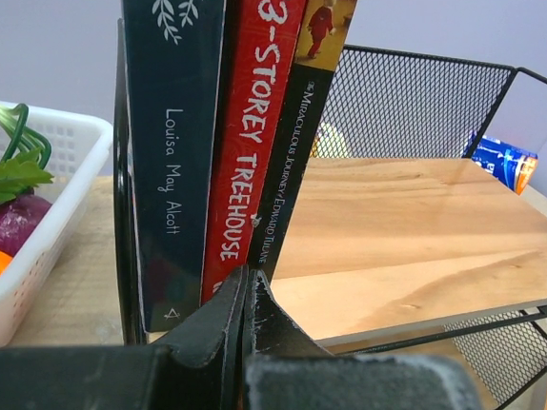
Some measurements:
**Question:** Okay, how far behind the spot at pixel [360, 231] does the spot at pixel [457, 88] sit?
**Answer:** 69 mm.

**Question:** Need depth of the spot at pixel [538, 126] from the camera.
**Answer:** 716 mm.

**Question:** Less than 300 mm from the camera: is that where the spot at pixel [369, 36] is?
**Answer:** No.

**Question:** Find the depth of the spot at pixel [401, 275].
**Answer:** 194 mm.

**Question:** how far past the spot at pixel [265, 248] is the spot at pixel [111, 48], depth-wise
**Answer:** 286 mm.

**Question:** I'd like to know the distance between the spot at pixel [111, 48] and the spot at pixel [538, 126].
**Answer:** 755 mm.

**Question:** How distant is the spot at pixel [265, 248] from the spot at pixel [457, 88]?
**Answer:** 236 mm.

